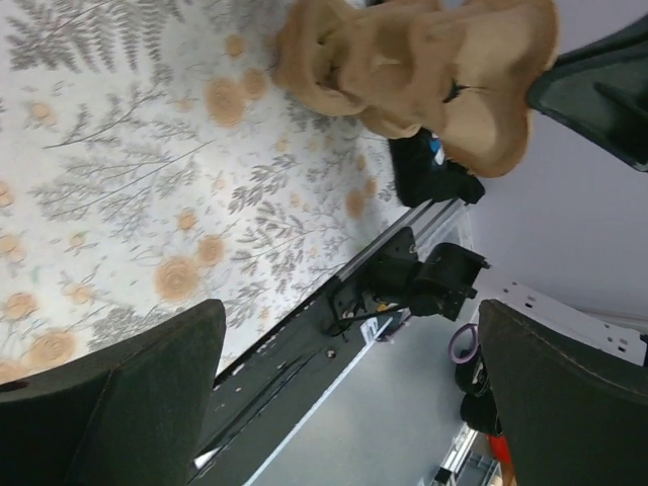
(1) what's the real distance the spot at 559,61 to the spot at 246,309
Tell me briefly.
Solution: Estimated: 35.9 centimeters.
(2) I want to know how far the spot at 559,61 is from the camera. Tell me briefly.
Solution: Depth: 21.1 centimeters.
(3) Where along the depth axis is the spot at 496,285, counting from the camera? Tell me briefly.
Solution: 49.4 centimeters, roughly.
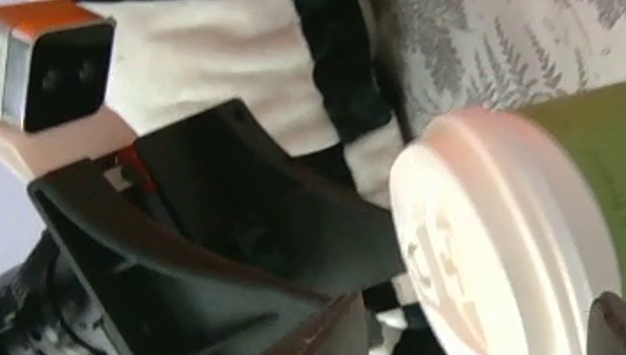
(4) what's the real distance the spot at 13,208 to the spot at 417,192
Tell me briefly.
Solution: Estimated: 66.6 centimeters.
(5) I want to know how far the spot at 258,32 is from the camera. Tell me briefly.
Solution: Depth: 51.3 centimeters.
(6) Where along the depth axis is the spot at 13,208, counting from the camera? Tell me briefly.
Solution: 81.2 centimeters, roughly.
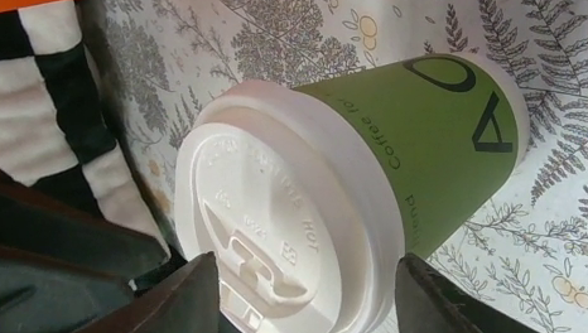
(7) what's the real distance the spot at 356,292 to the spot at 193,109
Tell me briefly.
Solution: Estimated: 31.9 centimeters.
(8) I want to know how far the spot at 419,323 is from the camera. Tell me briefly.
Solution: Depth: 11.1 centimeters.
(9) Where along the depth axis is the spot at 487,189, counting from the camera? Tell me briefly.
Solution: 19.9 centimeters, roughly.
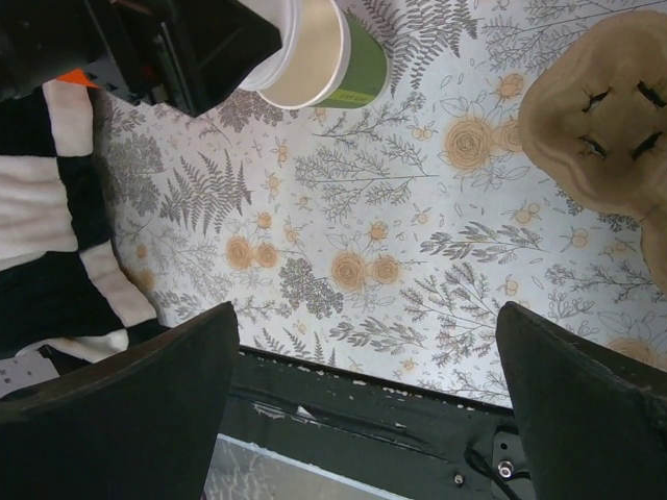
(10) what's the real distance the spot at 546,311 to the spot at 57,27
Tell me briefly.
Solution: Estimated: 37.3 centimeters.
(11) I want to know how far the spot at 493,422 is from the camera. Tell me briefly.
Solution: Depth: 40.5 centimeters.
(12) Where along the depth axis is the spot at 205,468, counting from the camera? Tell me briefly.
Solution: 12.3 centimeters, roughly.
